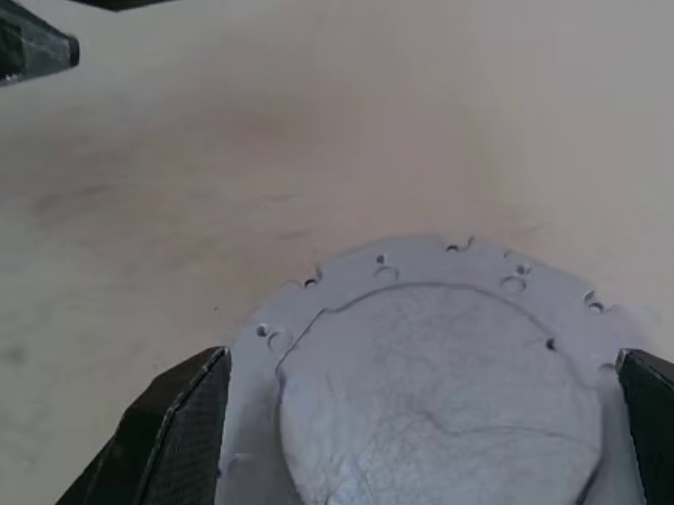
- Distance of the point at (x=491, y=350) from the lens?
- ~104 mm
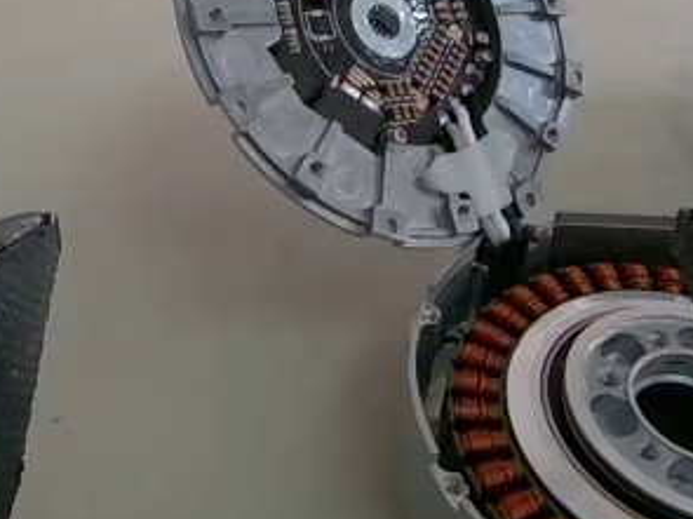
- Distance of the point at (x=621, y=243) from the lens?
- ~169 mm
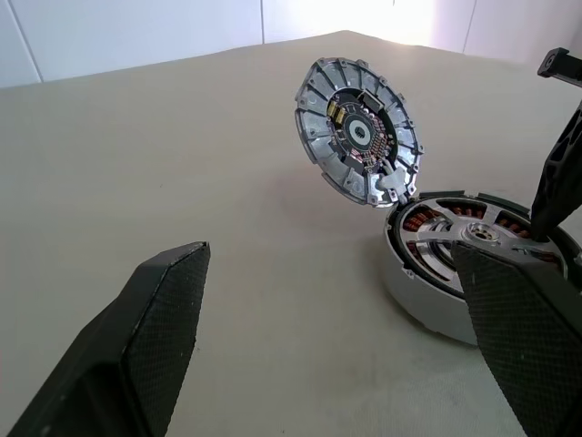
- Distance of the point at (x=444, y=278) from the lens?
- ~163 mm
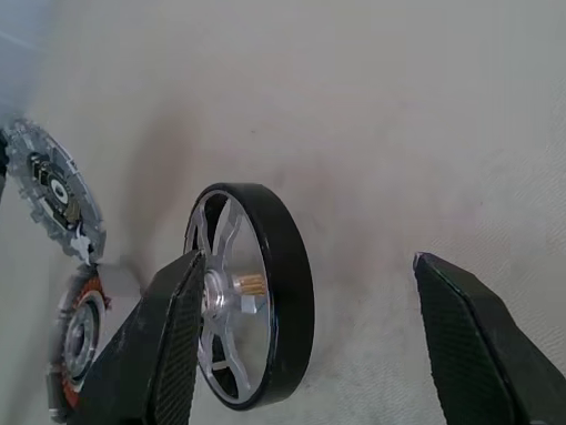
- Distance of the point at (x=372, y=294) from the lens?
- ~138 mm
